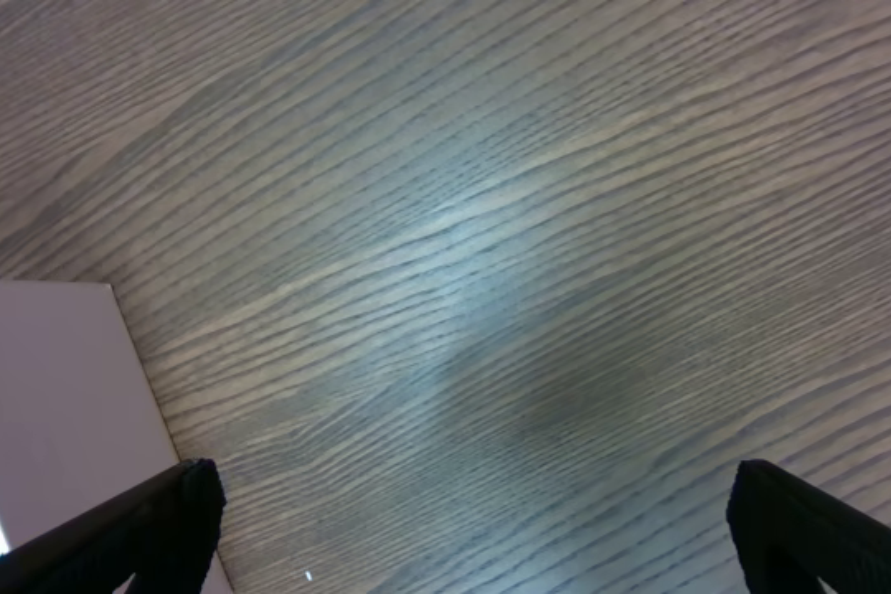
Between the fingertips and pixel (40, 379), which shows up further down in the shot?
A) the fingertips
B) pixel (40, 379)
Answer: A
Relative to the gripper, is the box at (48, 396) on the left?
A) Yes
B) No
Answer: A
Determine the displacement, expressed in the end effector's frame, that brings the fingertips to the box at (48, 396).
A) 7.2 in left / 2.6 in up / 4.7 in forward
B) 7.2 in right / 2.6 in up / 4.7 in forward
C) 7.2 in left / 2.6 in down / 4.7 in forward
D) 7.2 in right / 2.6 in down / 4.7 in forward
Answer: C
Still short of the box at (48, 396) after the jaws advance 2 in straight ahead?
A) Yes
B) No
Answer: A
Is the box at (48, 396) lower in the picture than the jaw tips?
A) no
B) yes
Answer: A
